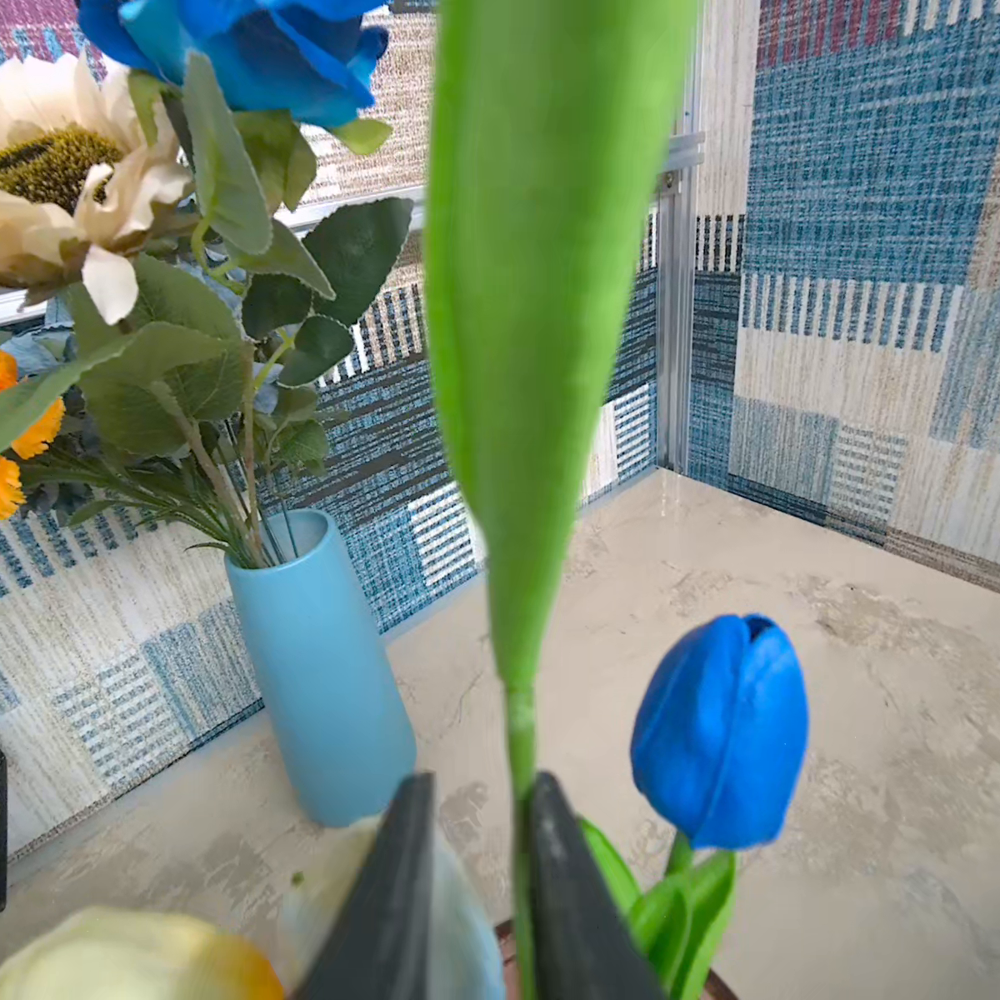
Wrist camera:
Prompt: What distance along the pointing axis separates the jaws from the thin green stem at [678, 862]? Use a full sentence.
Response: The forward distance from the fingertips along the tool axis to the thin green stem at [678, 862] is 1.1 centimeters.

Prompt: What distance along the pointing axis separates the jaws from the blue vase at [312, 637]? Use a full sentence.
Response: The forward distance from the fingertips along the tool axis to the blue vase at [312, 637] is 21.5 centimeters.

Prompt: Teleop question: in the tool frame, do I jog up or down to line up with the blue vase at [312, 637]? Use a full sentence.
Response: To aim directly at the blue vase at [312, 637], the end effector must shift, in its own frame, down.

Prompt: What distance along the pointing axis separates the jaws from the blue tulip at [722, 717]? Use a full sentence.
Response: The forward distance from the fingertips along the tool axis to the blue tulip at [722, 717] is 1.5 centimeters.

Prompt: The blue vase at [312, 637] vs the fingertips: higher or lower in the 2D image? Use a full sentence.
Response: In the 2D image, the blue vase at [312, 637] appears higher than the fingertips.

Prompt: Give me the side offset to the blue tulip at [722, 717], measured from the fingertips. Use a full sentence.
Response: The lateral offset of the blue tulip at [722, 717] from the gripper fingertips is 4.8 centimeters right.

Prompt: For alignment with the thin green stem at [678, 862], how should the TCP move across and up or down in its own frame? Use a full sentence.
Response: To line the gripper up with the thin green stem at [678, 862] in its own frame, it should move 4.4 centimeters right and 3.5 centimeters down.

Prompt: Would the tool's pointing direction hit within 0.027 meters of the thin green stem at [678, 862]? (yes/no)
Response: No

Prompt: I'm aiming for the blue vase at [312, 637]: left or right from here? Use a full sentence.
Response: The lateral correction needed for the blue vase at [312, 637] is to the left.

